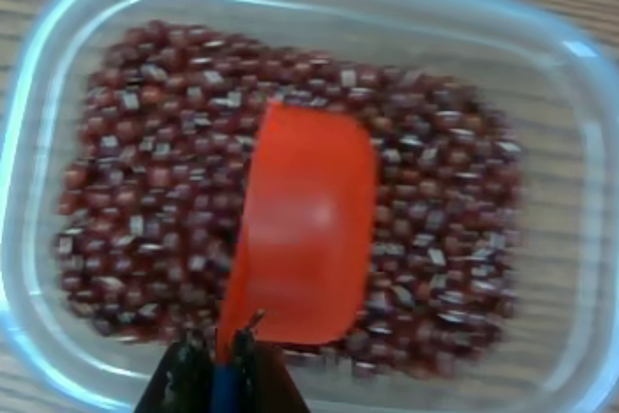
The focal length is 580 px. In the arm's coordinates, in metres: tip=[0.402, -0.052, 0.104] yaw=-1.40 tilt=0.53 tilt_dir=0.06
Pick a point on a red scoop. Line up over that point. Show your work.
Red scoop: at (297, 226)
Where the gripper would land: (223, 311)
Gap right in the picture ≈ 0.015 m
Gap up in the picture ≈ 0.024 m
Picture right, in the arm's axes = (cos(yaw), sin(yaw)) = (cos(-1.40), sin(-1.40)) = (0.170, -0.985)
Picture up, in the arm's axes = (-sin(yaw), cos(yaw)) = (0.985, 0.170)
Move = gap right * picture right + gap up * picture up = 0.015 * (0.170, -0.985) + 0.024 * (0.985, 0.170) = (0.026, -0.011) m
Goal = tip + move = (0.402, -0.052) + (0.026, -0.011) = (0.428, -0.063) m
Distance to move = sqrt(0.026^2 + (-0.011)^2) = 0.028 m
Already lined up (within 0.02 m)? 0.028 >= 0.02, so no
